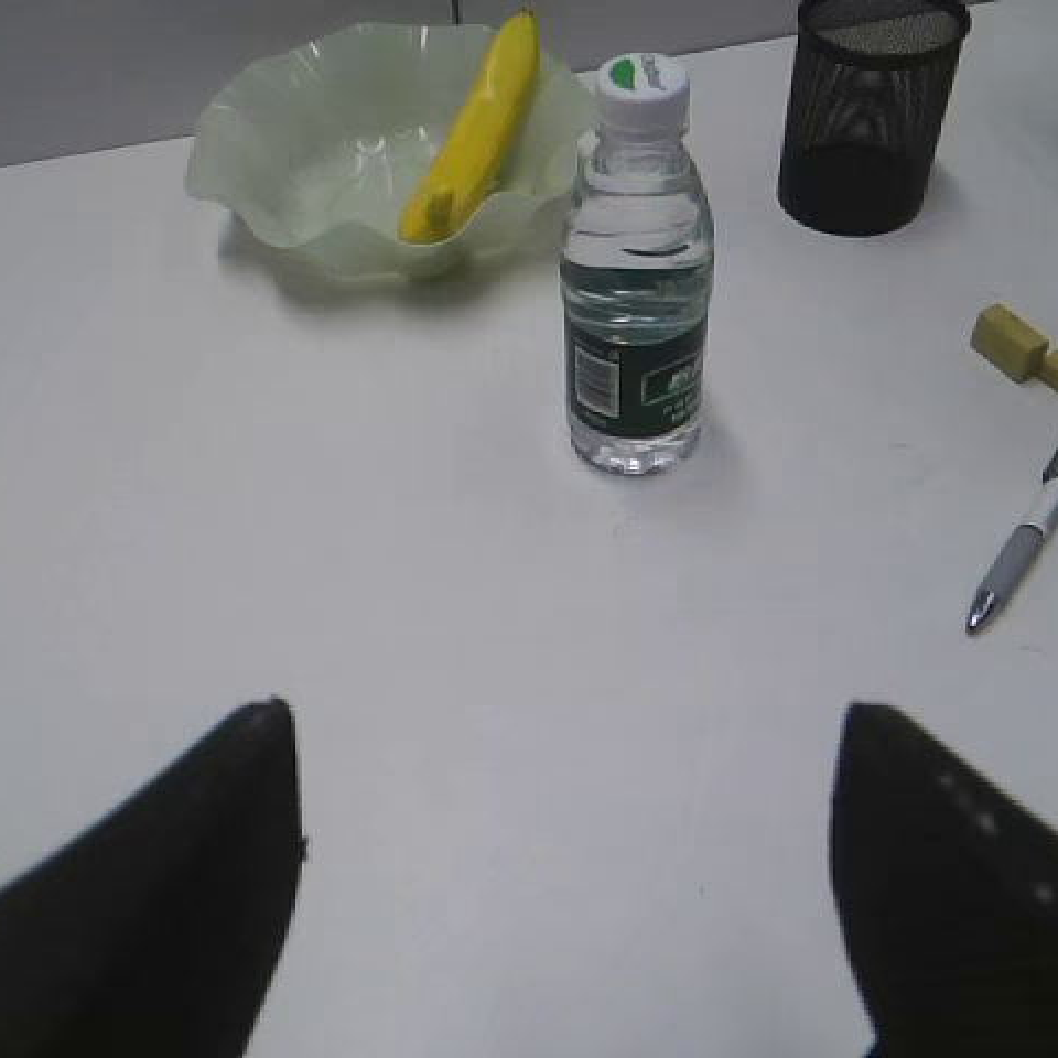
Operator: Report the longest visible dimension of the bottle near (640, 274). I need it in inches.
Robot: 6.7 inches.
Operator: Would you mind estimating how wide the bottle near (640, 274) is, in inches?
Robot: It's about 2.2 inches across.
